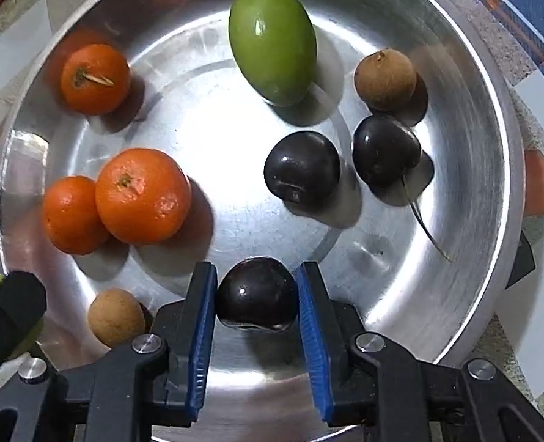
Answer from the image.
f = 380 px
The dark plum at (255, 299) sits 0.112m from the camera.
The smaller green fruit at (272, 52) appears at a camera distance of 0.134m.
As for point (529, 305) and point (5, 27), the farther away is point (5, 27).
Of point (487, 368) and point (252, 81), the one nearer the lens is point (487, 368).
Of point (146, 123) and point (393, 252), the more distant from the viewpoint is point (146, 123).
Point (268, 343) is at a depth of 0.148m.
